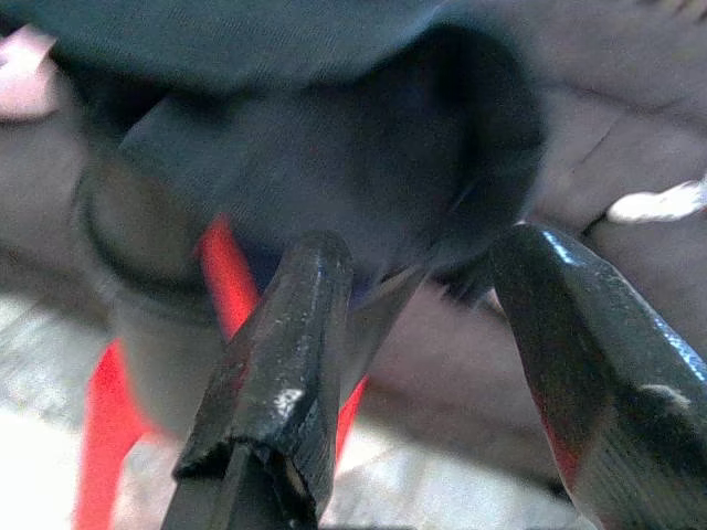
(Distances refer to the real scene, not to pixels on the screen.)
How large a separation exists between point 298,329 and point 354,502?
2.938 feet

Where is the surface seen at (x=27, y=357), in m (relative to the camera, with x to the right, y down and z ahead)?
(-0.654, 0.187, 0.888)

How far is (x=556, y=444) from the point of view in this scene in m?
0.07

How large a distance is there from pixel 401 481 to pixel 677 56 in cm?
103.7

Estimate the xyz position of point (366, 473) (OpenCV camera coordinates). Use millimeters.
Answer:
(24, 422, 895)

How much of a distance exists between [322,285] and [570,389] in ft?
0.14

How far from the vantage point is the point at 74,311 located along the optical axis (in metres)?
0.84

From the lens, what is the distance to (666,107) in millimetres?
946

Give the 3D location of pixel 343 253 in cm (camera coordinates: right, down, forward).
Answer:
(-0.2, -0.2, 9.0)

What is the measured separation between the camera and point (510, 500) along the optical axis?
0.94m

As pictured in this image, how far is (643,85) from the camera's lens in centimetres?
93.6

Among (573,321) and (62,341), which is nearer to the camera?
(573,321)

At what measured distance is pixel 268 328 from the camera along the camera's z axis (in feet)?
0.21

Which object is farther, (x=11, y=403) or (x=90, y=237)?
(x=11, y=403)

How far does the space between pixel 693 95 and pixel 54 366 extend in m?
1.43

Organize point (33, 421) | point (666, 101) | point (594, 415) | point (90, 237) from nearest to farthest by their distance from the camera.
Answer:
point (594, 415) < point (90, 237) < point (33, 421) < point (666, 101)

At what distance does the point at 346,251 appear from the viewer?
94mm

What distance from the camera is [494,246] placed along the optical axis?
10.1cm

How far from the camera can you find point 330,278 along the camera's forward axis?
0.252 feet

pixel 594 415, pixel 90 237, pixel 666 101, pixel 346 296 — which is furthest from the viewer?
pixel 666 101

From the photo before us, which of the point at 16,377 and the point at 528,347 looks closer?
the point at 528,347

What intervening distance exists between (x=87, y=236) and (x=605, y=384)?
10.95 inches

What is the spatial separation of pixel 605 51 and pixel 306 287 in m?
1.09
